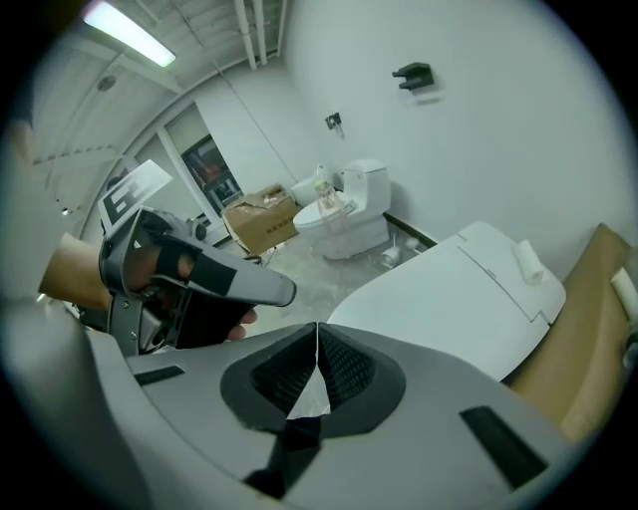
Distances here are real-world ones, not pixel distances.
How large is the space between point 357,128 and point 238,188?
2406 mm

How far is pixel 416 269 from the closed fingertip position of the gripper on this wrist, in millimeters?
403

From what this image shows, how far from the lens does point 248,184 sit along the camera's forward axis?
94.42 inches

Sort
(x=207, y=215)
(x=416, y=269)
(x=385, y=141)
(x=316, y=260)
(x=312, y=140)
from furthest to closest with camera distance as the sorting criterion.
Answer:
(x=207, y=215) > (x=312, y=140) > (x=316, y=260) > (x=385, y=141) > (x=416, y=269)

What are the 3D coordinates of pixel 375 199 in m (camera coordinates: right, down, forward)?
(0.377, -0.345, 0.945)

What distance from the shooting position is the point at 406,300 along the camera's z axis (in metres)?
0.340

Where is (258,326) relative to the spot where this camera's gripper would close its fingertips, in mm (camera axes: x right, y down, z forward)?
(-440, 505, 900)

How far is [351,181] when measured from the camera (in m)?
1.087

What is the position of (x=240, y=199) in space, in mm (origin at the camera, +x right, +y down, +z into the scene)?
(-942, -622, 1647)

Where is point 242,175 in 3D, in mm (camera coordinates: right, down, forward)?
(-1321, -1310, 2293)

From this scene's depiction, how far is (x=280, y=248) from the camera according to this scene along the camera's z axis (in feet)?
5.797

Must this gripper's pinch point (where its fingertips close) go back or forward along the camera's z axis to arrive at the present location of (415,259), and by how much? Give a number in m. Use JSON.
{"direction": "forward", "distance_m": 0.305}

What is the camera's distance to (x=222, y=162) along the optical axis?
2.266 metres

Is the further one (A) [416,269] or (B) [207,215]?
(B) [207,215]

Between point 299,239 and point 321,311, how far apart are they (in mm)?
1014

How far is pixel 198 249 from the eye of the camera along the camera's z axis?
0.085 meters

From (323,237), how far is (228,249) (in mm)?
2090

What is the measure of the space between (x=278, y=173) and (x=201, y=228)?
2.722 metres

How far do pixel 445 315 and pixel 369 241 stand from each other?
0.954 metres

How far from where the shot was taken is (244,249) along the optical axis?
1.803 m

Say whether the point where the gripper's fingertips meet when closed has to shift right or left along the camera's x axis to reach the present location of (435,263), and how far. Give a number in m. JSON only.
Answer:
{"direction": "right", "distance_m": 0.344}

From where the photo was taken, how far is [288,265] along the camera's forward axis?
1.468 meters

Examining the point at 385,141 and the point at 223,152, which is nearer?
the point at 385,141

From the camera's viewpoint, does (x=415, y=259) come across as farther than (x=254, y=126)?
No

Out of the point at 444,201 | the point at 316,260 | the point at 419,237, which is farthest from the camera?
the point at 316,260

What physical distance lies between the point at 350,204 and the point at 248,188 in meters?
2.219

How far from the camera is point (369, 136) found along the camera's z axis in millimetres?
1037
